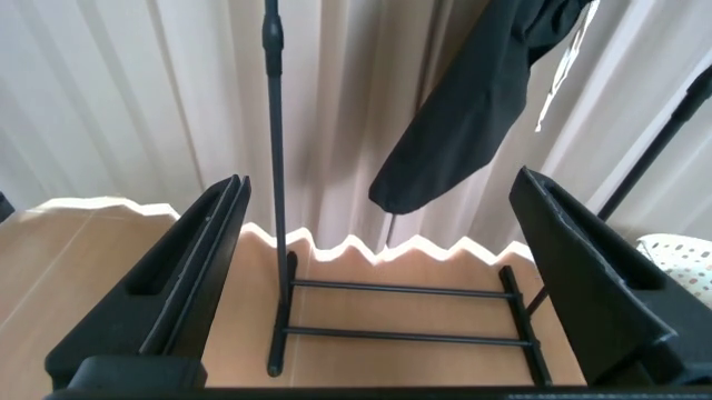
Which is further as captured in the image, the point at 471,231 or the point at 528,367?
the point at 471,231

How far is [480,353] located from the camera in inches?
43.89

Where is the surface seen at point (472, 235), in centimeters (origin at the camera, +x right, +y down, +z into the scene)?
(46.4, 13.2, 140.8)

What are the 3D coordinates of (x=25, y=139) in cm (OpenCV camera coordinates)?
(-104.6, -19.7, 115.9)

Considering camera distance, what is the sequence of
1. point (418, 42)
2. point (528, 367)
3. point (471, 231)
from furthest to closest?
1. point (471, 231)
2. point (528, 367)
3. point (418, 42)

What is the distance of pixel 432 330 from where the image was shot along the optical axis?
1156mm

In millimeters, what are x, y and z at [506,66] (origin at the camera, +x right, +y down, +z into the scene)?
(184, -160, 431)

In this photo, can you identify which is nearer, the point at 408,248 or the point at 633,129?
the point at 633,129

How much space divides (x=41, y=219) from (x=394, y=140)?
1.374 metres

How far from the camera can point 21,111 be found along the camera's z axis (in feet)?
3.553

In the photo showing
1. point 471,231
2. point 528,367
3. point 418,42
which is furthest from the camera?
point 471,231

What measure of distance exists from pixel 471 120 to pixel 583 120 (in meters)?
0.827

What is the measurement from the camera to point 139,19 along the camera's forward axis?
2.910 feet

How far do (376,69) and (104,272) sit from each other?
1116mm

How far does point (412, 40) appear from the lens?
0.861 meters

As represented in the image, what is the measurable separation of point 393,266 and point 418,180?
88.5 cm

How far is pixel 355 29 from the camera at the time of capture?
872 mm

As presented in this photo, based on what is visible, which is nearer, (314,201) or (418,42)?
(418,42)

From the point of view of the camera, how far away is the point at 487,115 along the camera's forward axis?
18.13 inches

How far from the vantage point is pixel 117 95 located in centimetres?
103.9

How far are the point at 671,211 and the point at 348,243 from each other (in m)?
1.124

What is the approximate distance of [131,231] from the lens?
1375 millimetres

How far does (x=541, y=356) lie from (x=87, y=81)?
154.3 centimetres
